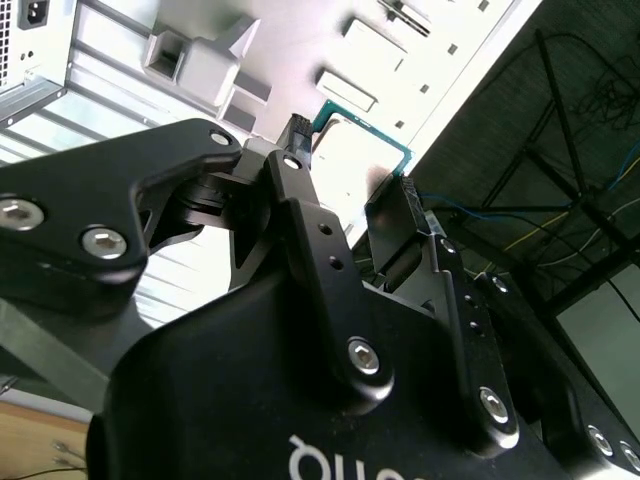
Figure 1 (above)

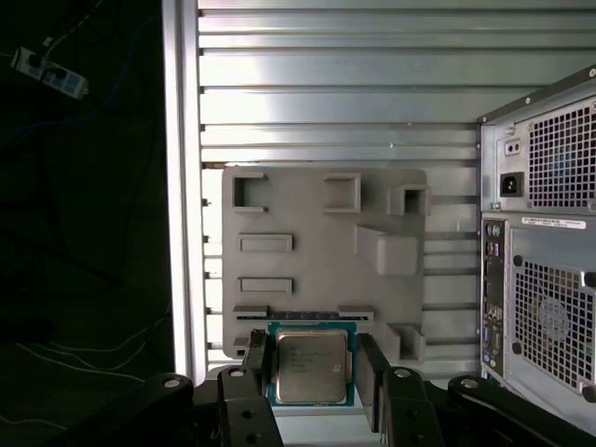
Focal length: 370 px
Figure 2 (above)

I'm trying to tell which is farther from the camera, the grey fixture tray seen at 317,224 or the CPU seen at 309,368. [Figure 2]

The grey fixture tray.

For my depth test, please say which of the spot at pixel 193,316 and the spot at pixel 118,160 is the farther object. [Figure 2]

The spot at pixel 118,160.

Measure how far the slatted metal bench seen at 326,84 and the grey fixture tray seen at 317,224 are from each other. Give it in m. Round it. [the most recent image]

Roughly 0.15 m.

